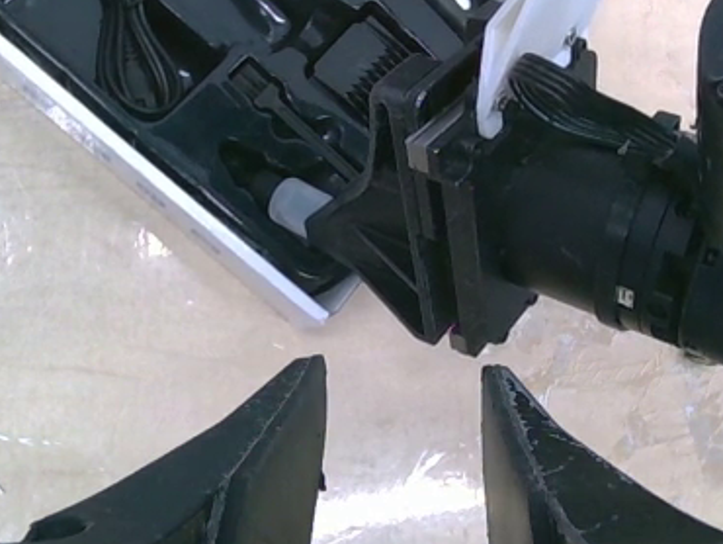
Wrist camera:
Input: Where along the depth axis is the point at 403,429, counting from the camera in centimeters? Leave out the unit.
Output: 39
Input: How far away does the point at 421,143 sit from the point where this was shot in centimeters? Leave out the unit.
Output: 19
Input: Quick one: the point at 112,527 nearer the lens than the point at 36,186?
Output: Yes.
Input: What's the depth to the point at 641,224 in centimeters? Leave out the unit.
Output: 19
